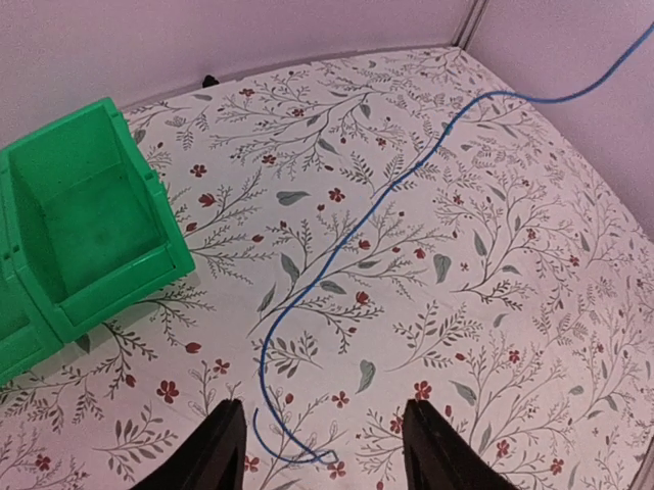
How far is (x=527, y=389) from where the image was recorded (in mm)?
268

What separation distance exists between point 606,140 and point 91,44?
826 mm

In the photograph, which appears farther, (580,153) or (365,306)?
(580,153)

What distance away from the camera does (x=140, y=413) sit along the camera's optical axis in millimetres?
210

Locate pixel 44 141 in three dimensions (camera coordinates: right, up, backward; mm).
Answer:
(-251, 89, -235)

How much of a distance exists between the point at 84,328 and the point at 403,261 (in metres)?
0.28

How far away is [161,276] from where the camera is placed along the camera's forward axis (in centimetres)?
23.7

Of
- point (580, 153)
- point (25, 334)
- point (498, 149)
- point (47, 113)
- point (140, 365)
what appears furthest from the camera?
point (580, 153)

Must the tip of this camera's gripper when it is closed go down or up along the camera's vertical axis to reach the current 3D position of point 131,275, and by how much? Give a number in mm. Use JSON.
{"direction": "up", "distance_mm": 27}

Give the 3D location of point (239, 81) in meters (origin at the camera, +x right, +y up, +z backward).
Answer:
(-0.112, 0.212, -0.423)

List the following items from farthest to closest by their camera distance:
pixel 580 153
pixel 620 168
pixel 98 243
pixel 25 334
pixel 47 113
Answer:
pixel 580 153, pixel 620 168, pixel 47 113, pixel 98 243, pixel 25 334

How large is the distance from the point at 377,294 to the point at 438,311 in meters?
0.06

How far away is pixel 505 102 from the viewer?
0.54 metres

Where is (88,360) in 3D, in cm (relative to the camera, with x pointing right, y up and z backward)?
(-18.4, -9.5, -22.0)

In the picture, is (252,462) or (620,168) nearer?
(252,462)

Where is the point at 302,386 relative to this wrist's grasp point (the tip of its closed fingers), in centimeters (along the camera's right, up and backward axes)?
(-1.6, -5.8, -15.2)

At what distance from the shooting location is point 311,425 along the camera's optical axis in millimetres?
231

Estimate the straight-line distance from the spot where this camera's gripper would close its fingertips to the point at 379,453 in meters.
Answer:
0.18

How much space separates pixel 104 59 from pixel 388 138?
1.193 ft

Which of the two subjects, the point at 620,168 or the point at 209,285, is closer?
the point at 209,285

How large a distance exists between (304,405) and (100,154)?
0.30 metres

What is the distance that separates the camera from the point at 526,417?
0.833 feet

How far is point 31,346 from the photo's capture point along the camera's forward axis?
18.1 cm

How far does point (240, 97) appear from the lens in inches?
15.96

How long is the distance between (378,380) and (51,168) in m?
0.35

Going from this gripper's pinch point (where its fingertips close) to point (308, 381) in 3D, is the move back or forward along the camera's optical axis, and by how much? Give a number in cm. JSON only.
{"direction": "forward", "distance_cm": 15.4}

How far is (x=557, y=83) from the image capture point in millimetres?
533
